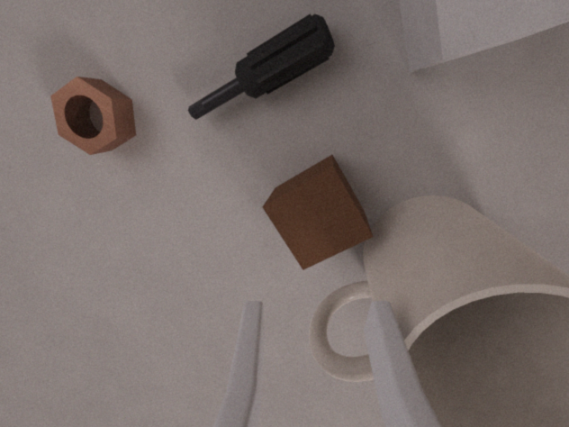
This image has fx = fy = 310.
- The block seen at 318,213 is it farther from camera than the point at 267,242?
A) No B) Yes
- A
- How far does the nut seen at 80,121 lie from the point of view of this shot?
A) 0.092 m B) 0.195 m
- B
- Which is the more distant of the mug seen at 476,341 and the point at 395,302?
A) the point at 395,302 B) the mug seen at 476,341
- B
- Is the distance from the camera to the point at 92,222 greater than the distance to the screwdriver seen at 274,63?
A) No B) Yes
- B
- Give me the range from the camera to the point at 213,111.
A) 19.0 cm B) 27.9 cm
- A
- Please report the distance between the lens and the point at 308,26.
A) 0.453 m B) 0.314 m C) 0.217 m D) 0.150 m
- D
